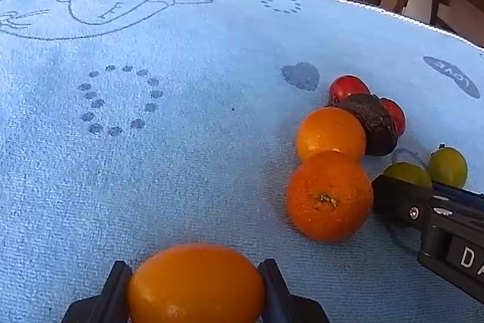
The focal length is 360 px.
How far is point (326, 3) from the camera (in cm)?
38.3
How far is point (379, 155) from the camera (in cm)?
18.6
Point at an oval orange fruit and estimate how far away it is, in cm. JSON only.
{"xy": [196, 296], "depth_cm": 9.8}
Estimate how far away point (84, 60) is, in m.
0.226
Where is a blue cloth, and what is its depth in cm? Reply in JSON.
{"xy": [80, 120], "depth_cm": 18.6}
